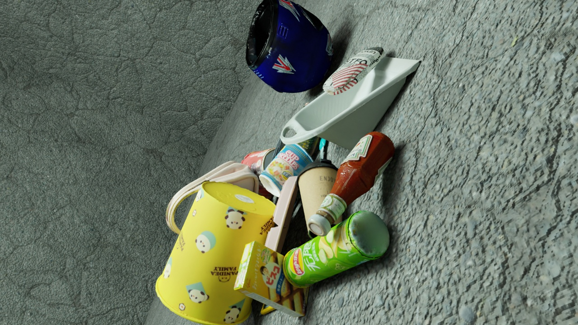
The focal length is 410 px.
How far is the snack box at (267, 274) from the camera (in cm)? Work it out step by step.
Edges: (240, 263), (308, 294)
Physical span across the view ~ 13.3 cm
Apparent span = sqrt((308 - 240)**2 + (294 - 263)**2) = 75 px
Distance from the camera = focal length * physical span / apparent span = 410 * 13.3 / 75 = 72.7 cm
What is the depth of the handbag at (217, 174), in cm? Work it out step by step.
Edges: (165, 219), (254, 173)
Physical span across the view ~ 25.3 cm
Apparent span = sqrt((254 - 165)**2 + (219 - 173)**2) = 100 px
Distance from the camera = focal length * physical span / apparent span = 410 * 25.3 / 100 = 103.7 cm
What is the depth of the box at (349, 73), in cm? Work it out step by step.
Edges: (326, 93), (380, 47)
Physical span across the view ~ 14.8 cm
Apparent span = sqrt((380 - 326)**2 + (93 - 47)**2) = 71 px
Distance from the camera = focal length * physical span / apparent span = 410 * 14.8 / 71 = 85.5 cm
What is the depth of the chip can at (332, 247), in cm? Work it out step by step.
Edges: (283, 269), (387, 227)
Physical span across the view ~ 17.9 cm
Apparent span = sqrt((387 - 283)**2 + (269 - 227)**2) = 112 px
Distance from the camera = focal length * physical span / apparent span = 410 * 17.9 / 112 = 65.5 cm
